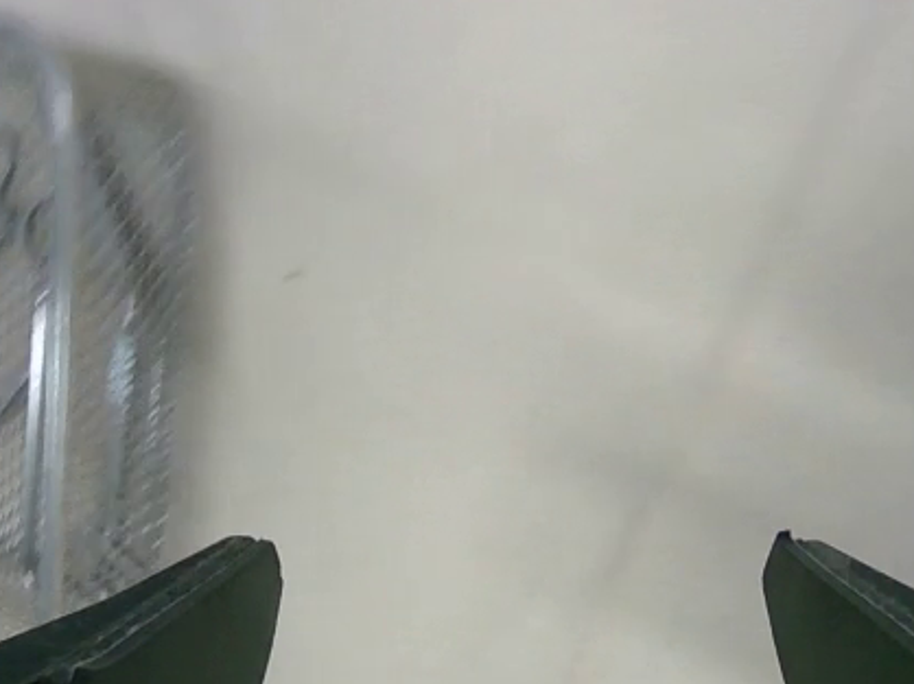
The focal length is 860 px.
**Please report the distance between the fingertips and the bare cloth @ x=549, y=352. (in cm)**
14.2 cm

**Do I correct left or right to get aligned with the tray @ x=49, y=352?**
left

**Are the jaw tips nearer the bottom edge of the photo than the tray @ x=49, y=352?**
yes

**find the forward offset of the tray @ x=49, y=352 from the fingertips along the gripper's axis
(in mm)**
116 mm

